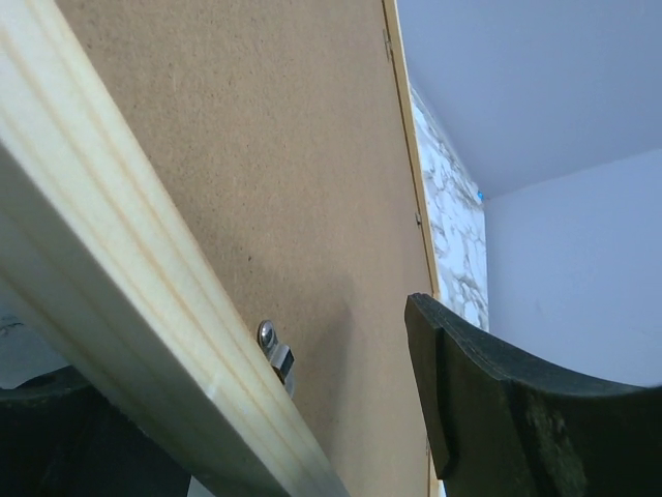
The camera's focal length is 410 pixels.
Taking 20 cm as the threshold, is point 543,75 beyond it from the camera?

yes

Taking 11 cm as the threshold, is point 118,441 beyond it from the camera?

no

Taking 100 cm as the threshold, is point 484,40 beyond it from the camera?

no

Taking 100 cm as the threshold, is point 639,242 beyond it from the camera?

no

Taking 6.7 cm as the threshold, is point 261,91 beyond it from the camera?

yes

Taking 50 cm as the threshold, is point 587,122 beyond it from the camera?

yes

